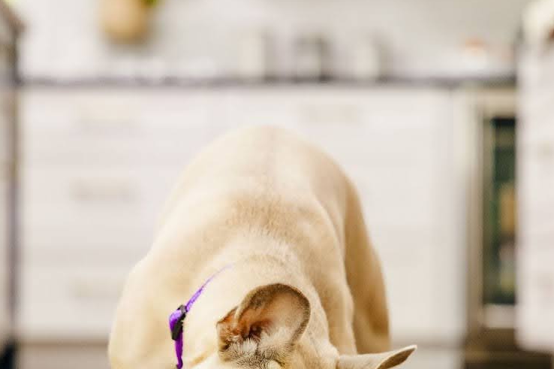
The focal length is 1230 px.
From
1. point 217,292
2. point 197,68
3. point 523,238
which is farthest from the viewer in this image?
point 197,68

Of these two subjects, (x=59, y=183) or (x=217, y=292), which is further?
(x=59, y=183)

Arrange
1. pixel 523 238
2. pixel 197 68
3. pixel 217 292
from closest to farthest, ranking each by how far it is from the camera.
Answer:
pixel 217 292
pixel 523 238
pixel 197 68

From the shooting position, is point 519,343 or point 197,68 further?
point 197,68

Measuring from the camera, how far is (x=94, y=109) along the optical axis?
5.28 metres

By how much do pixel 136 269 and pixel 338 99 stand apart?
369cm

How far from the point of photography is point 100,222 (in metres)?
5.25

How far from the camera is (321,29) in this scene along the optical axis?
6.17 m

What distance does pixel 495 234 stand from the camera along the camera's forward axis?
5.28 metres

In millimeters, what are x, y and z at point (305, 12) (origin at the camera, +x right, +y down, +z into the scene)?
(144, -852, 6194)

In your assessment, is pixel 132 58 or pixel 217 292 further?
pixel 132 58

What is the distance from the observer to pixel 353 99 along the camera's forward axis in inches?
209

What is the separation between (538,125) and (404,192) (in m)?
0.80

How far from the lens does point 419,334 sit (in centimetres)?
521

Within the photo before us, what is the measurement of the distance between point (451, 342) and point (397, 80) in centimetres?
114

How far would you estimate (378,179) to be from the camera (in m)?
5.29

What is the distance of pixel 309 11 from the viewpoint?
619cm

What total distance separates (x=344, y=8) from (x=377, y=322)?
14.2 feet

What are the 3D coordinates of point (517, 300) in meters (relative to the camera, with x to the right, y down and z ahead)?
(1.03, 0.50, 5.26)

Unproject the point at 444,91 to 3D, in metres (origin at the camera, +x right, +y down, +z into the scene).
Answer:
(0.72, -0.40, 5.30)

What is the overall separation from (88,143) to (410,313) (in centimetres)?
155

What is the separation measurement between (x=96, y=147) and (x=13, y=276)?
728 mm

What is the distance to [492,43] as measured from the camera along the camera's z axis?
612 centimetres
